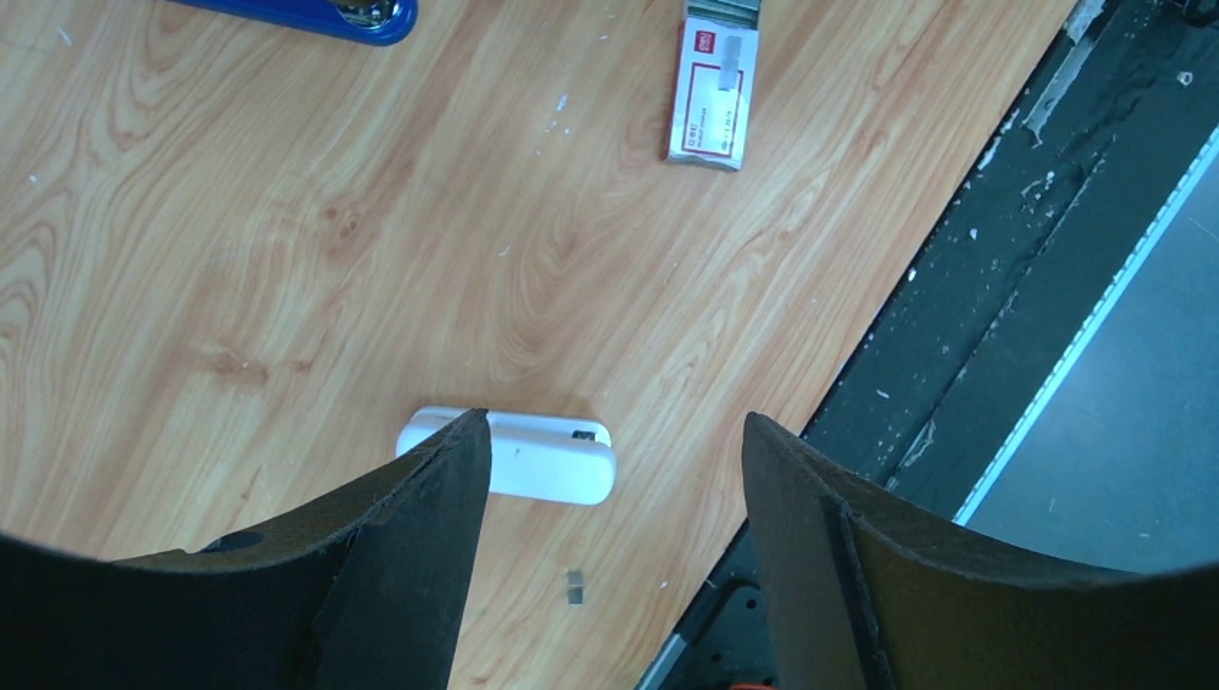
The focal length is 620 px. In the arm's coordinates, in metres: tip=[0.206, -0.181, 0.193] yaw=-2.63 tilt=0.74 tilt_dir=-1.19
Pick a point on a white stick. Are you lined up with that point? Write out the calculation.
White stick: pixel (525, 457)
Where the gripper would land, going straight down: (571, 328)
Offset right in the picture ≈ -0.024 m
Offset up in the picture ≈ -0.055 m
Picture right, in the arm's axes = (cos(yaw), sin(yaw)) = (cos(-2.63), sin(-2.63)) = (-0.872, -0.490)
Picture up, in the arm's axes = (-sin(yaw), cos(yaw)) = (0.490, -0.872)
Move = offset right × picture right + offset up × picture up = -0.024 × (-0.872, -0.490) + (-0.055) × (0.490, -0.872) = (-0.006, 0.060) m
Target = tip + move = (0.206, -0.181) + (-0.006, 0.060) = (0.200, -0.121) m
Length of the move = √((-0.006)² + 0.060²) = 0.060 m
Lined up (within 0.02 m)? 0.060 ≥ 0.02, so no
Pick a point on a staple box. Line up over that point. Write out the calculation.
Staple box: pixel (713, 79)
Where the gripper would land, going straight down: (571, 328)
Offset right in the picture ≈ 0.070 m
Offset up in the picture ≈ 0.126 m
Picture right, in the arm's axes = (cos(yaw), sin(yaw)) = (cos(-2.63), sin(-2.63)) = (-0.872, -0.490)
Picture up, in the arm's axes = (-sin(yaw), cos(yaw)) = (0.490, -0.872)
Move = offset right × picture right + offset up × picture up = 0.070 × (-0.872, -0.490) + 0.126 × (0.490, -0.872) = (0.001, -0.144) m
Target = tip + move = (0.206, -0.181) + (0.001, -0.144) = (0.207, -0.325) m
Length of the move = √(0.001² + (-0.144)²) = 0.144 m
Lined up already (within 0.02 m)? 0.144 ≥ 0.02, so no
